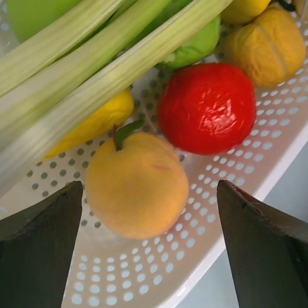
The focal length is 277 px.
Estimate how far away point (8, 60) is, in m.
0.143
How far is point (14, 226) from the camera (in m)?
0.086
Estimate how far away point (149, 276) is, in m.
0.199
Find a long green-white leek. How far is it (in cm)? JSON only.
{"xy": [66, 89], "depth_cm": 15.2}
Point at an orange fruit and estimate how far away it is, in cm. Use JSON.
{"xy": [136, 188], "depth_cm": 17.9}
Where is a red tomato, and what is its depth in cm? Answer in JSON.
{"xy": [207, 106], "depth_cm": 20.1}
